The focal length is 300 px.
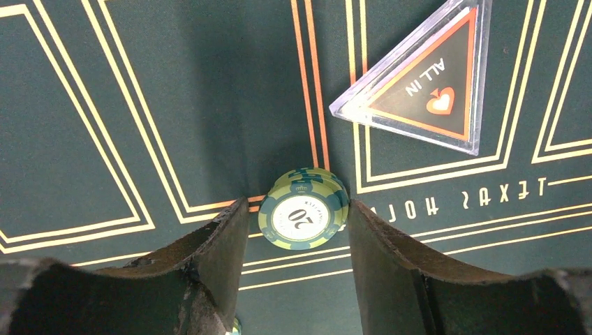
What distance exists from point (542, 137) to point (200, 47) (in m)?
0.163

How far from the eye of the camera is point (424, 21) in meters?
0.112

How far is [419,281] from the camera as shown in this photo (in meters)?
0.067

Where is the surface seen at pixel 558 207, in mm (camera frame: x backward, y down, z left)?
(-172, 21, -148)

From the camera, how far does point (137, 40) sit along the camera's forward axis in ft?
0.360

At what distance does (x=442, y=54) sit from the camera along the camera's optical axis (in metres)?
0.113

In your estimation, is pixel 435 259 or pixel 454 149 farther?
pixel 454 149

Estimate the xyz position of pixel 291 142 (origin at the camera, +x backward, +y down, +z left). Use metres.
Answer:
(-0.136, -0.013, 0.005)

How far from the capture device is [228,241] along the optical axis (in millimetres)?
103

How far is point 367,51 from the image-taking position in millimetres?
119

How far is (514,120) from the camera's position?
0.462 ft

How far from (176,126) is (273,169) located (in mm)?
46

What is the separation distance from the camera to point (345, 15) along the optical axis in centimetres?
11.2

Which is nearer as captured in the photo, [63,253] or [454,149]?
[454,149]

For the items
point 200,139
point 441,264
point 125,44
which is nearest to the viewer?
point 441,264

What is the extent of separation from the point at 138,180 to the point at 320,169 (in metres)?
0.084

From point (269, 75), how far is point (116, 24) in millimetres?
57

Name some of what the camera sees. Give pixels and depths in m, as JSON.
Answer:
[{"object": "chips", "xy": [302, 218], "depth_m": 0.138}]
